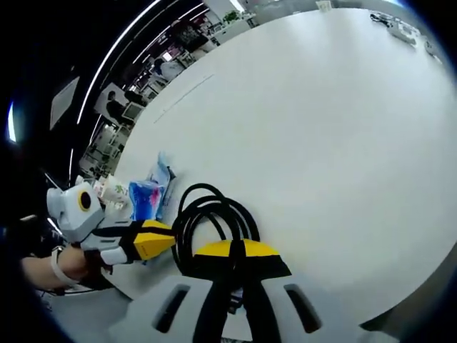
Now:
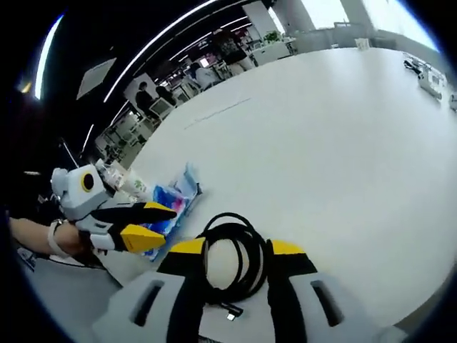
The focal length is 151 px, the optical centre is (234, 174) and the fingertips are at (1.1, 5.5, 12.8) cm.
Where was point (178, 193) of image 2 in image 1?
[155, 184]
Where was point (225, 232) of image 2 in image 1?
[199, 210]
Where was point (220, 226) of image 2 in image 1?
[192, 205]
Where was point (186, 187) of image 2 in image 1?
[161, 176]
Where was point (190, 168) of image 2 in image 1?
[162, 157]
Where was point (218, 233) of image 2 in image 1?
[193, 213]
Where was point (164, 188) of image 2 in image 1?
[139, 183]
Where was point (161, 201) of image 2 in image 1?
[138, 197]
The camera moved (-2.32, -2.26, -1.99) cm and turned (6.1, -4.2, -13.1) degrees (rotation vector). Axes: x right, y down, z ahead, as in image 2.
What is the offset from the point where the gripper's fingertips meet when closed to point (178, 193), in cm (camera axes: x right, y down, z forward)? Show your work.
Same point in image 1: (155, 184)
Lens distortion: too large to triangulate
Depth ~ 25.2 cm
Right of the camera ~ -9.9 cm
Down from the camera ~ 3.3 cm
From the fingertips = (right, down, depth) - fingertips = (-9.9, 3.3, 25.2) - (1.1, 5.5, 12.8) = (-11.0, -2.2, 12.4) cm
Would the fingertips close on that exact spot? no
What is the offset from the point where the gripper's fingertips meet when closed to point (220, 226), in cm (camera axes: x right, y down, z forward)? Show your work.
Same point in image 1: (192, 205)
Lens distortion: too large to triangulate
Depth ~ 19.3 cm
Right of the camera ~ -1.9 cm
Down from the camera ~ 7.0 cm
From the fingertips = (right, down, depth) - fingertips = (-1.9, 7.0, 19.3) - (1.1, 5.5, 12.8) = (-3.0, 1.5, 6.5) cm
Would the fingertips close on that exact spot? no
